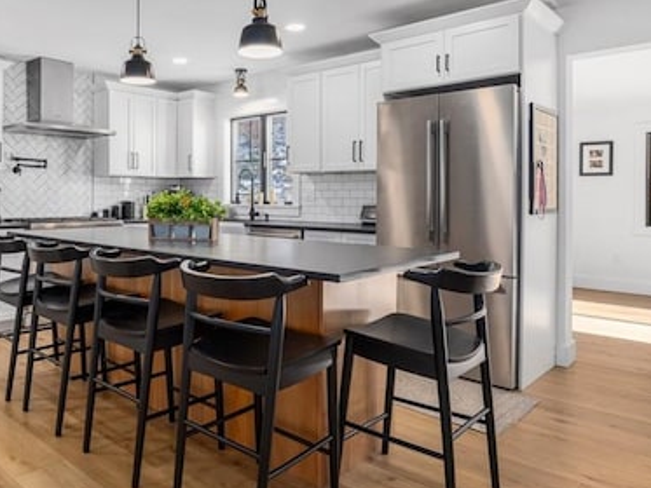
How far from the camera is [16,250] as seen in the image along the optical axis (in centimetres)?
325

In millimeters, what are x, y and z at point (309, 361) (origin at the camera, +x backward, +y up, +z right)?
(-2077, -423, -68)

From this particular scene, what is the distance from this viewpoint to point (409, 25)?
412 centimetres

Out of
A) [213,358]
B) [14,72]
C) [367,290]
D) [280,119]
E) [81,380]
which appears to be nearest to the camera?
[213,358]

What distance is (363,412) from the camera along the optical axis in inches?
105

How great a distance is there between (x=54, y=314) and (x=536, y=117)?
3.22 metres

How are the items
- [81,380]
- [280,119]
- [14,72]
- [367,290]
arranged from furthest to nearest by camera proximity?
[280,119] > [14,72] > [81,380] > [367,290]

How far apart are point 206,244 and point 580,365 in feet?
9.71

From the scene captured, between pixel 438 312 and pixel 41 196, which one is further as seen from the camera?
pixel 41 196

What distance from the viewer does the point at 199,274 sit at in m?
1.97

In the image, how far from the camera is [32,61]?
5.05m

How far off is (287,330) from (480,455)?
115 cm

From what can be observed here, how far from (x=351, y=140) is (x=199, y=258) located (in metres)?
2.83

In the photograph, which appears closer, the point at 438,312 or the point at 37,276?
the point at 438,312

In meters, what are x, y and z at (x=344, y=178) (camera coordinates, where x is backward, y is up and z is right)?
(-5.57, 0.66, 0.17)

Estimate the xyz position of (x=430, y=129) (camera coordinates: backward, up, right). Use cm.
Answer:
(-387, 78, 69)

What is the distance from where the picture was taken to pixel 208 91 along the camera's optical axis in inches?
262

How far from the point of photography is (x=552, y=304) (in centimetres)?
427

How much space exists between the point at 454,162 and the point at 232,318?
6.49ft

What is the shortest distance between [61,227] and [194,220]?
8.32 feet

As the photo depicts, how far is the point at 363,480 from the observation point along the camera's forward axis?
8.24 ft

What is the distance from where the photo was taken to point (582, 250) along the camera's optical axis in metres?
8.00

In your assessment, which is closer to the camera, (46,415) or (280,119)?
(46,415)
